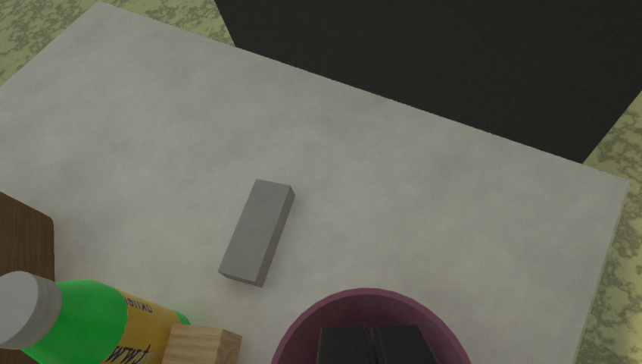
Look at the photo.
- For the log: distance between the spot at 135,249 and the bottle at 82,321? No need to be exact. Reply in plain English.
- Roughly 136 mm in a straight line.
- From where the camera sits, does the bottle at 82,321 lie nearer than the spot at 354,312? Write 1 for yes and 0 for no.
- 1
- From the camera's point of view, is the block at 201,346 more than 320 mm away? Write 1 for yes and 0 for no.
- 0
